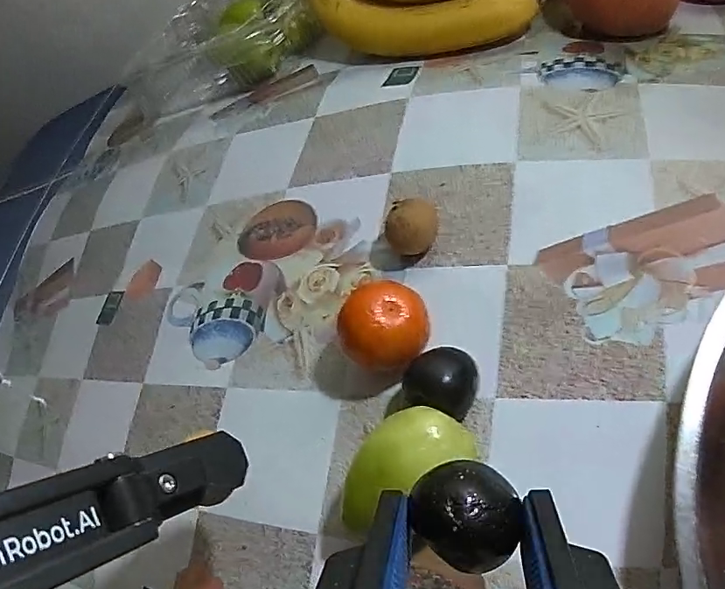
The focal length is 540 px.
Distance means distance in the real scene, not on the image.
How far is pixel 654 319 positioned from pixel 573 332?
1.32 inches

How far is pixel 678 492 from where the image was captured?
5.00 inches

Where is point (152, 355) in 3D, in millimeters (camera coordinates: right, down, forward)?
(-124, 32, 296)

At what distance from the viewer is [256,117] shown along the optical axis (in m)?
0.376

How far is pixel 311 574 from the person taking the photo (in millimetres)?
193

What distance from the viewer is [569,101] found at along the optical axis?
0.868ft

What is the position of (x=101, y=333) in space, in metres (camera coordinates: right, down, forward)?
(-0.177, 0.020, 0.331)

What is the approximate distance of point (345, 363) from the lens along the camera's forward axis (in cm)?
23.8

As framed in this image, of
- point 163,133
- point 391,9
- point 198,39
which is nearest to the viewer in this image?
point 391,9

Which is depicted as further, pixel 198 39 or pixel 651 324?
pixel 198 39

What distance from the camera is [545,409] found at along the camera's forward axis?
0.190m

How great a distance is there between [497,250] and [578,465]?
103 mm

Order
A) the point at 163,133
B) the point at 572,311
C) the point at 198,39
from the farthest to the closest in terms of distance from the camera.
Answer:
1. the point at 198,39
2. the point at 163,133
3. the point at 572,311

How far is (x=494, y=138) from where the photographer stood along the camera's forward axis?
270 millimetres

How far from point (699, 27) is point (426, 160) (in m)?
0.206

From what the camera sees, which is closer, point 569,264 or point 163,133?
point 569,264

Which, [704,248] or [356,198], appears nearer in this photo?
[704,248]

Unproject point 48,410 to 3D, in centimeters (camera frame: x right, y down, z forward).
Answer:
(-22.2, 7.0, 32.1)

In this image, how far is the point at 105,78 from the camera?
59.8 cm

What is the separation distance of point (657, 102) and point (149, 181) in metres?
0.354

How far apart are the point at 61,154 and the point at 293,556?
1.852 feet

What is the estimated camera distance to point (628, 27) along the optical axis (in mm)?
268

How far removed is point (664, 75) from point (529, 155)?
10.0cm
